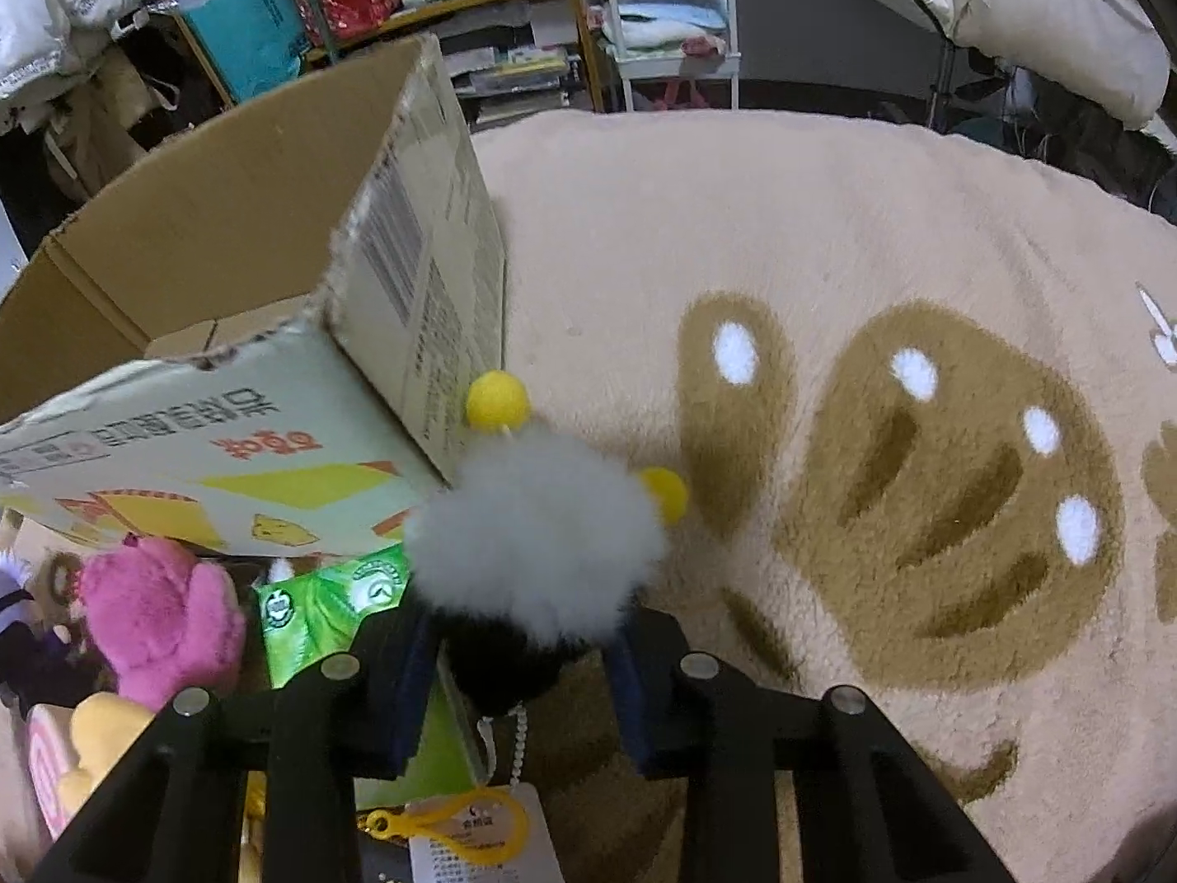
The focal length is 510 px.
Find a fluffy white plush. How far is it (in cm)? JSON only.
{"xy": [534, 544], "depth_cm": 9.1}
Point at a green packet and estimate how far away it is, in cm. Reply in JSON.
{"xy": [324, 611], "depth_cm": 13.3}
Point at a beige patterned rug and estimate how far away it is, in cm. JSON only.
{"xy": [851, 305], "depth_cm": 17.2}
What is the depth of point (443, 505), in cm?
10.3
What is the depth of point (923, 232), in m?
0.18
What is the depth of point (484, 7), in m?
0.66
